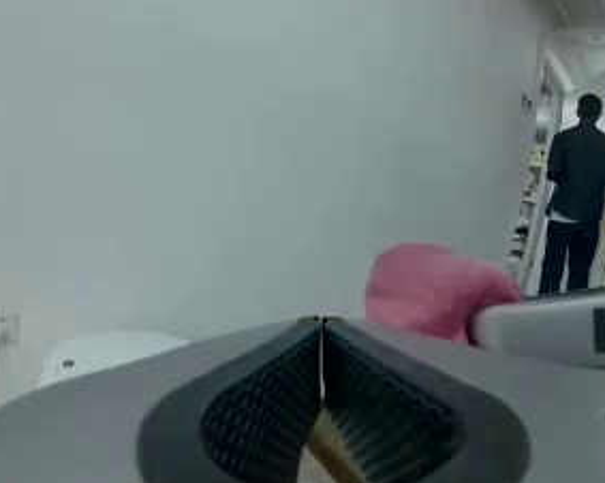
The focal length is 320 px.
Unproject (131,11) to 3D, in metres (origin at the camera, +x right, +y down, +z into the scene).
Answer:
(-0.420, -0.523, 0.589)

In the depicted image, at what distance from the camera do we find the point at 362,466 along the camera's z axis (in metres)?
0.097

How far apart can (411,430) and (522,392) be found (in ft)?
0.089

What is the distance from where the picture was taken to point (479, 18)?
127.8 centimetres

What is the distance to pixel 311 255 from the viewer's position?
1.085 metres

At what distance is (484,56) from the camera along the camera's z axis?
1368 millimetres

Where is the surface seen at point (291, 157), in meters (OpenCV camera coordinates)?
(-0.033, -0.251, 0.940)

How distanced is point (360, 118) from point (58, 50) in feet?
2.975

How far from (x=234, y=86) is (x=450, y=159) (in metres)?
1.067

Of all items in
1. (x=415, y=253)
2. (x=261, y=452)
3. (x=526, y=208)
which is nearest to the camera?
(x=261, y=452)

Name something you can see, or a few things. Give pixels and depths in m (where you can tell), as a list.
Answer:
- person (580, 187)
- cloth (437, 285): 0.168 m
- lid (105, 360): 0.603 m

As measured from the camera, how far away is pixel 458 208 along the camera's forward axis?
1.521m

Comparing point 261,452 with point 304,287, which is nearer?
point 261,452

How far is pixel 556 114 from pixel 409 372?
3.201 m

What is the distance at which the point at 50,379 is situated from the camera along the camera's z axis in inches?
19.85

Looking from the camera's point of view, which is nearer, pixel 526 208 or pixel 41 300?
pixel 41 300

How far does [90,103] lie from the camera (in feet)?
2.041

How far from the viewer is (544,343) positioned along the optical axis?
130 mm
